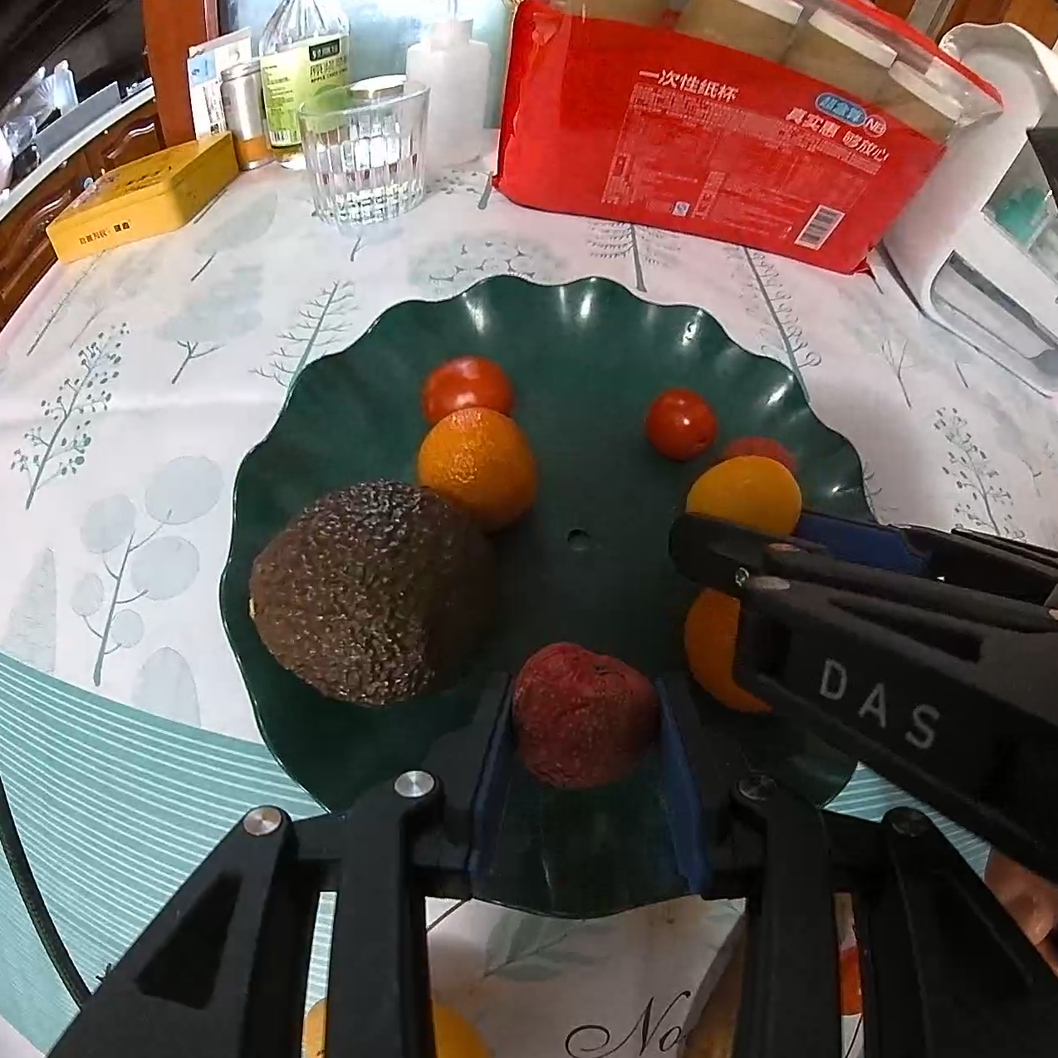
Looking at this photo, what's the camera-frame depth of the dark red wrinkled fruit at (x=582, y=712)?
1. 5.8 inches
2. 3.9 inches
2
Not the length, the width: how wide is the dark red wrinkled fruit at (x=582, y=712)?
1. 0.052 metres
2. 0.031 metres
2
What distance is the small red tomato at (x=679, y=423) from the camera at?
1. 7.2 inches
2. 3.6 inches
1
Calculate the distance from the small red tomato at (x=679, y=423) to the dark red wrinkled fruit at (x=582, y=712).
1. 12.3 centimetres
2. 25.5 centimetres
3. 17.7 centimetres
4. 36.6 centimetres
1
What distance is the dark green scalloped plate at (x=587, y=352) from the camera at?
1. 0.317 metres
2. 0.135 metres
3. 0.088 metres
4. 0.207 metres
4
